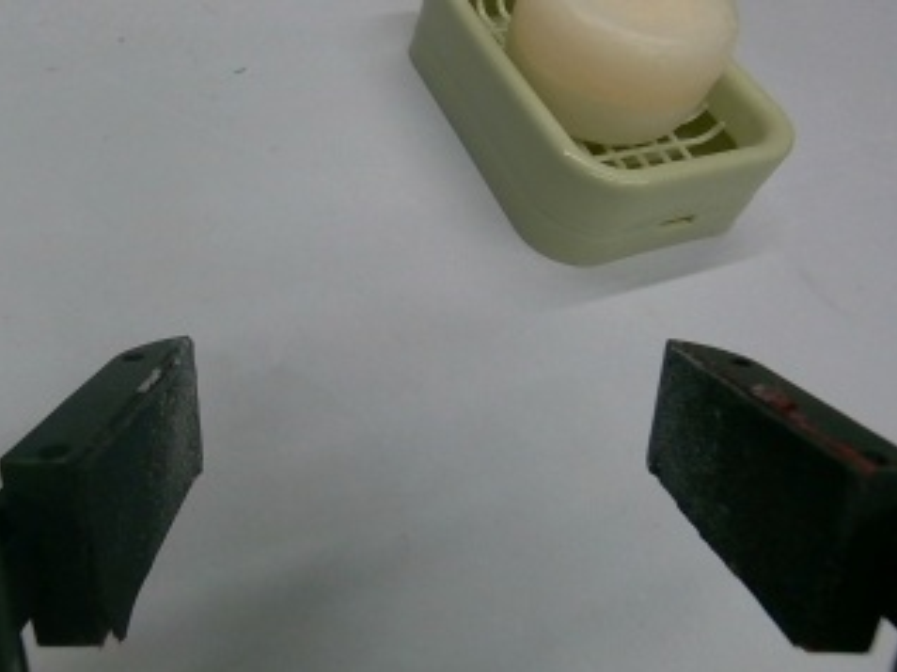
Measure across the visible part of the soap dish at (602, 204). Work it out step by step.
Real size ≈ 10.7 cm
Edges: (438, 102), (755, 194)
Size in the image = √((755 − 438)² + (194 − 102)²) = 330 px
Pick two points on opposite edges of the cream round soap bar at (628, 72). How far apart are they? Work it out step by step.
Real size ≈ 5.7 cm
Edges: (523, 72), (720, 72)
Size in the image = 720 − 523 = 197 px
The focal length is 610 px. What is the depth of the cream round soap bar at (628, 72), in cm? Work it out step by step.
Depth = focal length × real size / size in the image = 610 × 5.7 / 197 = 17.6 cm
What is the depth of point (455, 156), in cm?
20.8
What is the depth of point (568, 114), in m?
0.184
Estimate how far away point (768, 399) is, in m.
0.076
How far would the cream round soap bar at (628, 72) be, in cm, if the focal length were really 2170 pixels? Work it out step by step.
Depth = focal length × real size / size in the image = 2170 × 5.7 / 197 = 62.8 cm
